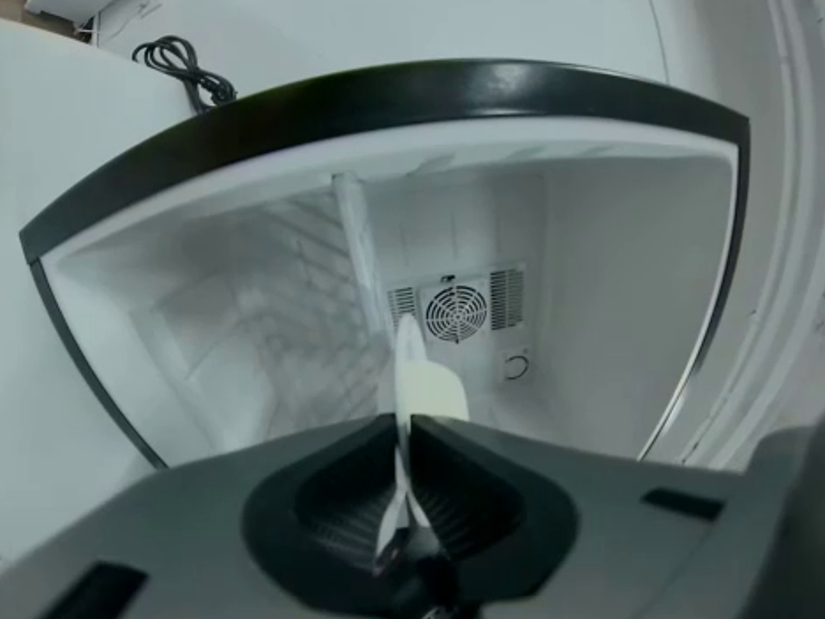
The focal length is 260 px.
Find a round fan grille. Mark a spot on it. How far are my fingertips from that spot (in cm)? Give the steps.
Where the fingertips would meet: pixel (422, 405), depth: about 11.0 cm
Round fan grille: pixel (455, 313), depth: about 32.5 cm
Ahead = object depth - fingertip depth = 32.5 - 11.0 = 21.5 cm
Right of the fingertips: about 5.6 cm
Down from the fingertips: about -1.6 cm
Distance = sqrt(ahead^2 + right^2 + down^2) = sqrt(21.5^2 + 5.6^2 + (-1.6)^2) = 22.3 cm
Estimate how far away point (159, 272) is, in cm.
16.1
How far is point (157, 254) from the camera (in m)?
0.160
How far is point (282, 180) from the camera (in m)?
0.087
